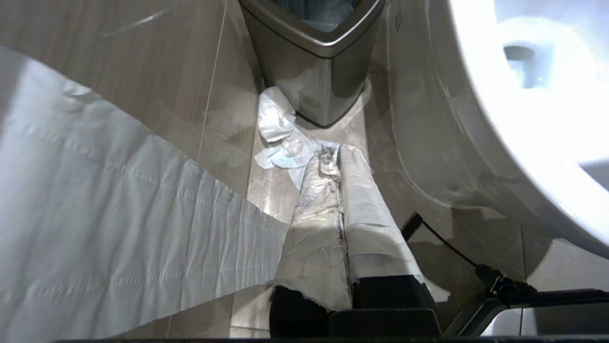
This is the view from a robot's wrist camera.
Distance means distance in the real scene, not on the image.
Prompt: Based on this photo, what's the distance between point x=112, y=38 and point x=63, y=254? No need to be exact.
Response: I'd say 21 centimeters.

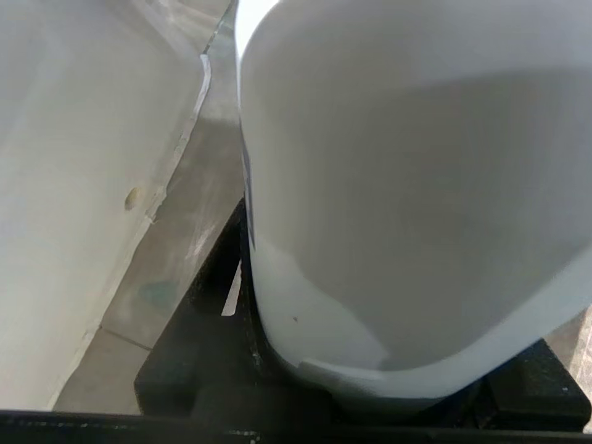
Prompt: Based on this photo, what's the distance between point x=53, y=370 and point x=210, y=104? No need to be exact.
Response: I'd say 23 centimeters.

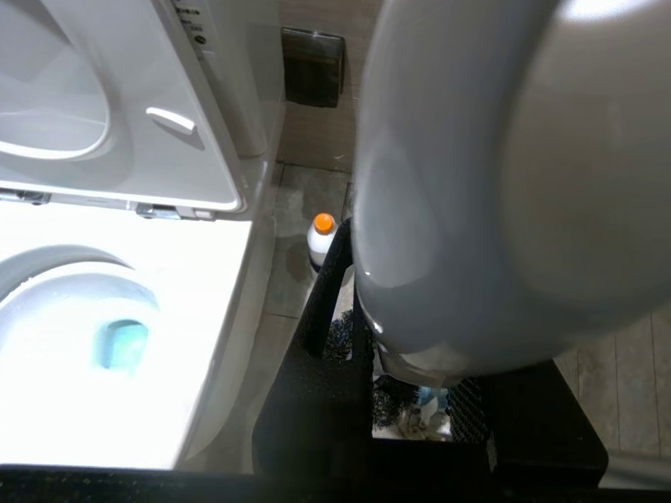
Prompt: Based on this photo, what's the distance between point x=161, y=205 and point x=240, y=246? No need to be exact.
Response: I'd say 11 centimeters.

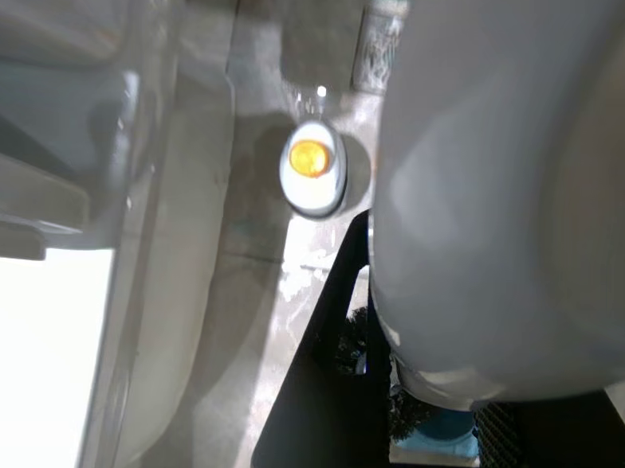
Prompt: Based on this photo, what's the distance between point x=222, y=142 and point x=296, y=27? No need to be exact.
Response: I'd say 18 centimeters.

